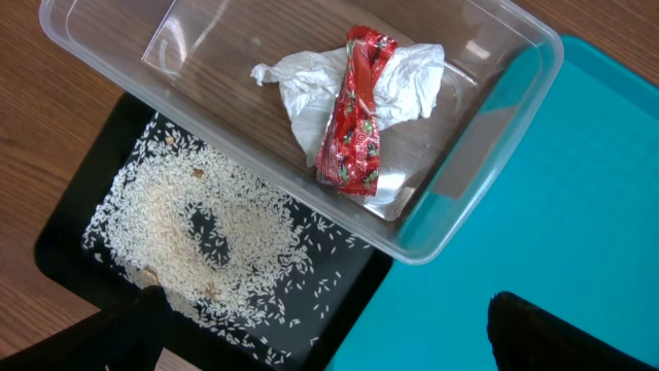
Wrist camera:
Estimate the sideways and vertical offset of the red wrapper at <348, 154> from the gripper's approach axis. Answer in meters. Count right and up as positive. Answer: 0.014, -0.022
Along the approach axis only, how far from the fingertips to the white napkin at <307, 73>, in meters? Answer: 0.201
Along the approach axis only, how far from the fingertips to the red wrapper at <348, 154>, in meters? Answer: 0.181
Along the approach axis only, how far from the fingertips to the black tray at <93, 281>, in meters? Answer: 0.169
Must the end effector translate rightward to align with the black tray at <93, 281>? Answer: No.
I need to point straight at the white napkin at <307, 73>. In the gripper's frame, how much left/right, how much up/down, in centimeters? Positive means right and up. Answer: -1.8, 3.7
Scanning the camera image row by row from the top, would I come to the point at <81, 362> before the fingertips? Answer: No.
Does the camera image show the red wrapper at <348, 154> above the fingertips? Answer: Yes.
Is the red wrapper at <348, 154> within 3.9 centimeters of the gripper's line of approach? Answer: Yes.
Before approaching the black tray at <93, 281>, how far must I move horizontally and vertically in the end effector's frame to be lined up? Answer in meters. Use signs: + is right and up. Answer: -0.223, -0.145
